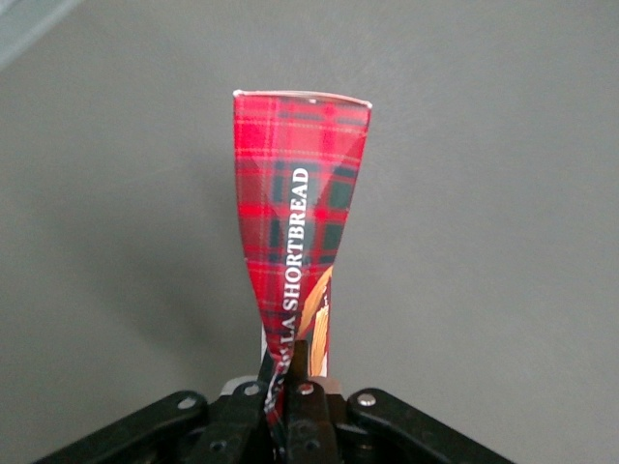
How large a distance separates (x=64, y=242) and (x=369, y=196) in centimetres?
24.5

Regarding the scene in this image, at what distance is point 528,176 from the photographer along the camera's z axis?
1.017 ft

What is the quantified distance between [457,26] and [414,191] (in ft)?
0.42

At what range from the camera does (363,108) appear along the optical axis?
11.0 centimetres

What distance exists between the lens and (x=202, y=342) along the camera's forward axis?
0.31 meters

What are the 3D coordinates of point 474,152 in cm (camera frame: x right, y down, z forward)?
(13.1, -6.9, 30.3)

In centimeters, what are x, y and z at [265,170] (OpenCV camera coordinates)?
(-1.4, -2.0, 11.1)

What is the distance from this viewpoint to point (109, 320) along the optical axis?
30.6 centimetres

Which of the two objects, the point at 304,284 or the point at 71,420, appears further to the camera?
the point at 71,420

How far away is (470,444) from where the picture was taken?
0.09 meters

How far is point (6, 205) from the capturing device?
28.6cm

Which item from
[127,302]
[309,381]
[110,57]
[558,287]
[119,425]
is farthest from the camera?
[558,287]

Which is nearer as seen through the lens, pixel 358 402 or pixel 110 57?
pixel 358 402

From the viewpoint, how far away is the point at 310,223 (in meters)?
0.11

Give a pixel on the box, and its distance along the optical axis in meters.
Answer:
[298,233], 0.113 meters

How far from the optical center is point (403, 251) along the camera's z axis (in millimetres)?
313

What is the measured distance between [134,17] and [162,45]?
26 mm

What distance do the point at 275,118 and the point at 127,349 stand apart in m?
0.28
